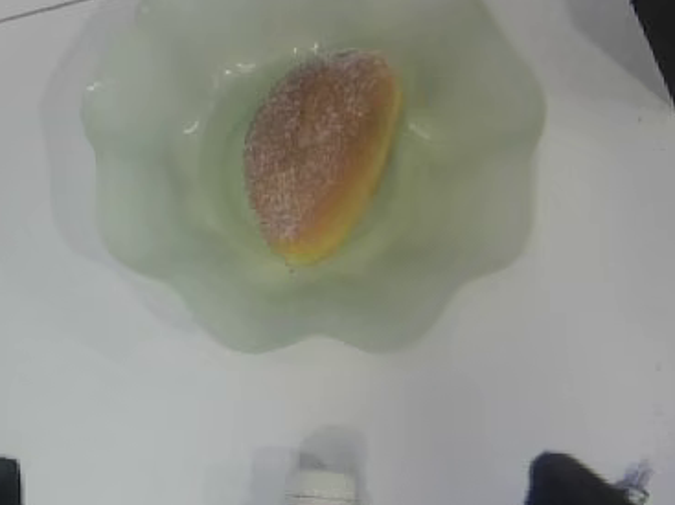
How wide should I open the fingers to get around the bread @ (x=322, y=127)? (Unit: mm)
67
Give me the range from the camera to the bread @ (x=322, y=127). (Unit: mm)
413
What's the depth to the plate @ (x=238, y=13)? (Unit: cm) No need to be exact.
46
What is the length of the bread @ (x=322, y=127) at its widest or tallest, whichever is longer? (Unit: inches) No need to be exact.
4
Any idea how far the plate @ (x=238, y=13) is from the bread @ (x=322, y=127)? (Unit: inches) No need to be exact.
4
